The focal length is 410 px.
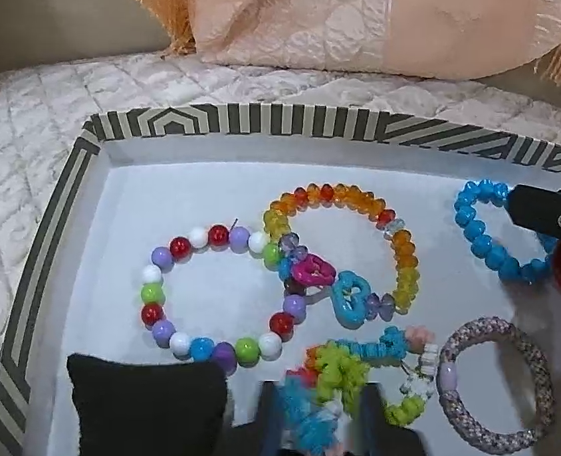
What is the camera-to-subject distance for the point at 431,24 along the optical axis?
236 millimetres

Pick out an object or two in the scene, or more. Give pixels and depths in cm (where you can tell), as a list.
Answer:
- braided pink bangle (498, 393)
- black cushion (146, 403): 11.3 cm
- multicolour bead bracelet (157, 319)
- orange bracelet (405, 257)
- striped tray (13, 330): 12.5 cm

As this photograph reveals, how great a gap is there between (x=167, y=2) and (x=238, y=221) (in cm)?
18.5

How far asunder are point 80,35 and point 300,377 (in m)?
0.351

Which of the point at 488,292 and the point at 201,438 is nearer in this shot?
the point at 201,438

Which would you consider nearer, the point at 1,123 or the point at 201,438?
the point at 201,438

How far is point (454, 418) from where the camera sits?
134mm

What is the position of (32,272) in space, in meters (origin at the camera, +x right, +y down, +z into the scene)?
(-0.098, 0.013, 0.140)

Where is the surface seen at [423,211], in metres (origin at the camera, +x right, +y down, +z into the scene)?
(0.070, -0.010, 0.195)

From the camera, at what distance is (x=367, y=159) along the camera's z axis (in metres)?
0.206

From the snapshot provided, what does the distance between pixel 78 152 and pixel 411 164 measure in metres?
0.165

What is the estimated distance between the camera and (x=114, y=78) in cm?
28.5

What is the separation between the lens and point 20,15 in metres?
0.292

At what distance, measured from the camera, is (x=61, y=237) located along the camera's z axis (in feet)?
0.532

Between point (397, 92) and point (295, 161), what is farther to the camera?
point (397, 92)

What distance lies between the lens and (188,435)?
11.3 centimetres

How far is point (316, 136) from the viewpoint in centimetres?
19.9

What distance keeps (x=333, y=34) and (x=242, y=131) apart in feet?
0.380
